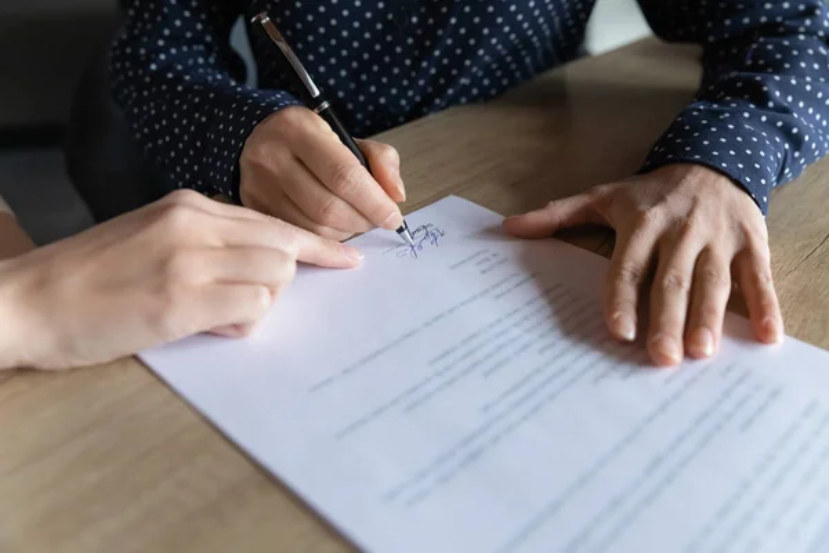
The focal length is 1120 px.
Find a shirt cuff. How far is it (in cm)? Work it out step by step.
Location: (723, 150)
Opposite edges: (665, 133), (781, 167)
Size in the image = sqrt((781 - 665)**2 + (167 - 133)**2) = 121 px
Actual size ~ 6.1 cm
Depth = focal length * actual size / size in the image = 1120 * 6.1 / 121 = 56.5 cm
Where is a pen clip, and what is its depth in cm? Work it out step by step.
Location: (286, 51)
Opposite edges: (259, 14), (318, 96)
Size in the image = sqrt((318 - 259)**2 + (96 - 14)**2) = 101 px
Actual size ~ 4.8 cm
Depth = focal length * actual size / size in the image = 1120 * 4.8 / 101 = 53.2 cm
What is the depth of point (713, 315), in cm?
48.5
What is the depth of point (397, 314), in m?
0.491
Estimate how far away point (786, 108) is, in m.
0.602
